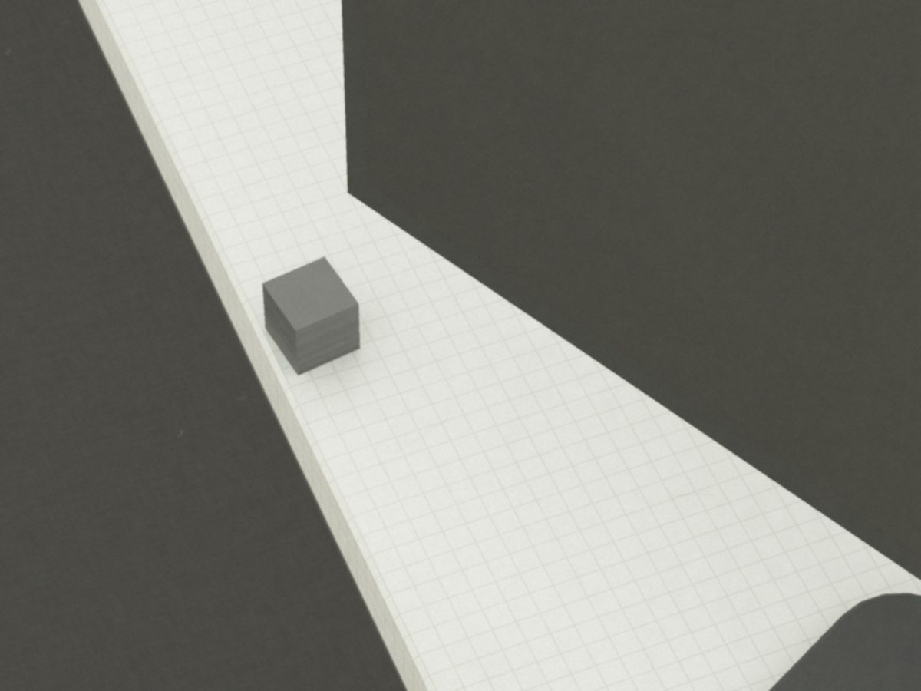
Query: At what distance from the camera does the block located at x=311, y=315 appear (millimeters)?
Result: 1033 mm.
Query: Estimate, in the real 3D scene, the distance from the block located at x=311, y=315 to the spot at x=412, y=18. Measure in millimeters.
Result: 229 mm.
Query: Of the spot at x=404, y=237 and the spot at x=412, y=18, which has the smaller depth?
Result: The spot at x=412, y=18.
